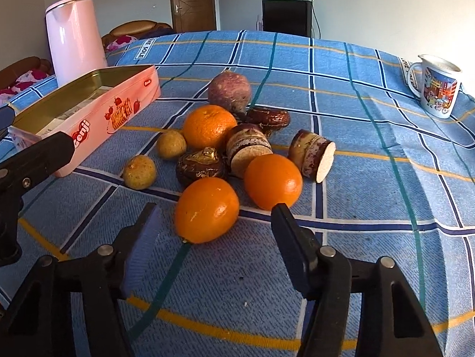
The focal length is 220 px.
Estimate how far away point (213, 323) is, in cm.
8.2
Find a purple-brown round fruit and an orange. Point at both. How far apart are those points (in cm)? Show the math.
Purple-brown round fruit: at (229, 89), depth ≈ 22.2 cm
Orange: at (207, 209), depth ≈ 11.2 cm
Difference in the image plane ≈ 9.5 cm
Depth difference = 22.2 − 11.2 = 11.0 cm
Total distance = √(difference in the image plane² + depth difference²) = √(9.5² + 11.0²) = 14.5 cm
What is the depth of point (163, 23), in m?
3.387
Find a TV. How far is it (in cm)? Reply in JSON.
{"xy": [290, 17], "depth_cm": 146.2}
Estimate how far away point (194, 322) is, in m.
0.083
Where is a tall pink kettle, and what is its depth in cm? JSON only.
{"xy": [74, 36], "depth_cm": 35.0}
